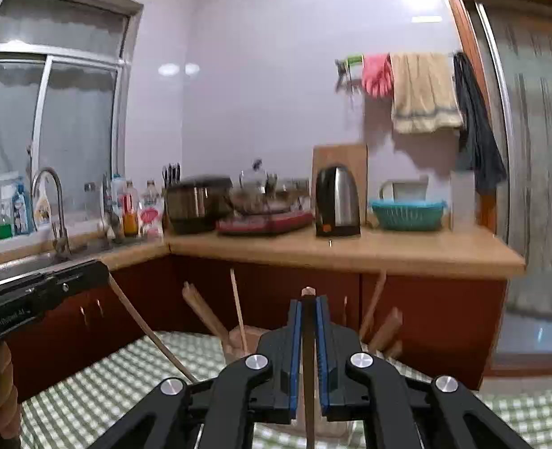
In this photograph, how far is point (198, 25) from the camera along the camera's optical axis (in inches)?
61.99

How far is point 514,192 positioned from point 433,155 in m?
0.437

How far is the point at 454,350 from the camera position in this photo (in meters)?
0.531

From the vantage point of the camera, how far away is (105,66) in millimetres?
1264

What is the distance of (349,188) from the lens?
2.728 feet

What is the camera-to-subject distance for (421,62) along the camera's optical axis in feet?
2.822

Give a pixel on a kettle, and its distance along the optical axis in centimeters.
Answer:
[337, 202], 81.8 centimeters

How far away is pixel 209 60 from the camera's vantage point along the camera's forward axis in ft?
5.040

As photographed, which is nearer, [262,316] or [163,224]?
[262,316]

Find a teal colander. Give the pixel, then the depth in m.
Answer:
(407, 215), 0.820 m

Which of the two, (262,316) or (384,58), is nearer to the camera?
(262,316)

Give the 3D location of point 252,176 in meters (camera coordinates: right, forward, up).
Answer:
(-0.084, 0.964, 0.168)

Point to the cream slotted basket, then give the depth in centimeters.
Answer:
(236,346), 36.8 centimeters

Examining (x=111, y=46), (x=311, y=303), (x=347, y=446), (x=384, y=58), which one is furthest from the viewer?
(x=111, y=46)

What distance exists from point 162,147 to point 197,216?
0.777 m

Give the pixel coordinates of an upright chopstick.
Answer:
(310, 444)

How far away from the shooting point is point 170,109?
5.300 feet

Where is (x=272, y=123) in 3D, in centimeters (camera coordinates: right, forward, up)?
(-2.4, 135.1, 51.9)

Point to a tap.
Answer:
[62, 208]

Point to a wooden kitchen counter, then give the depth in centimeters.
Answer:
(394, 251), 63.0 centimeters

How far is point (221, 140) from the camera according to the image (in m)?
1.533

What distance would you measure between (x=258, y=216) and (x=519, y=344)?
1.604m

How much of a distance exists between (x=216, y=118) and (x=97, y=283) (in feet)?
5.080
